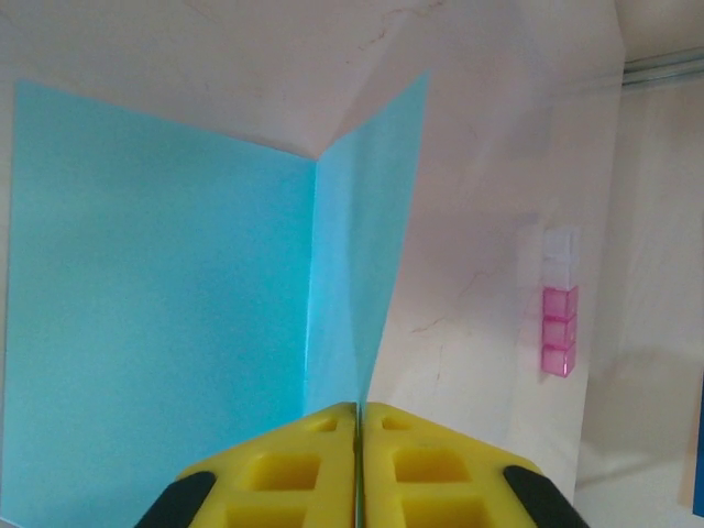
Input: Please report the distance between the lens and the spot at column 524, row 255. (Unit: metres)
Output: roughly 0.365 metres
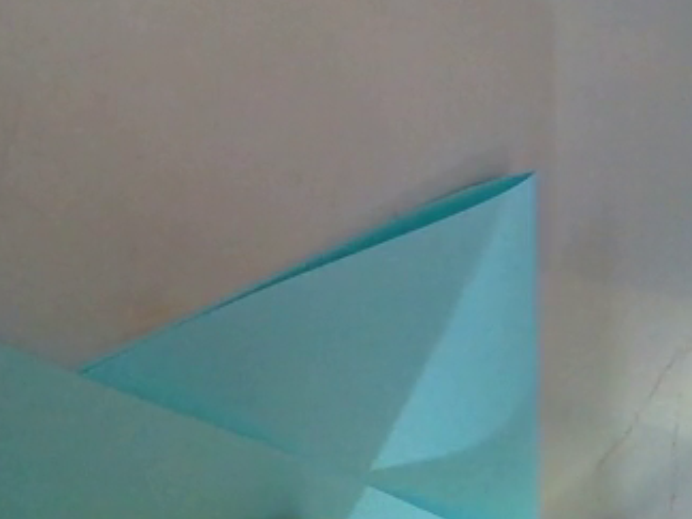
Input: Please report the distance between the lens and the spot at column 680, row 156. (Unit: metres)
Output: roughly 0.158 metres
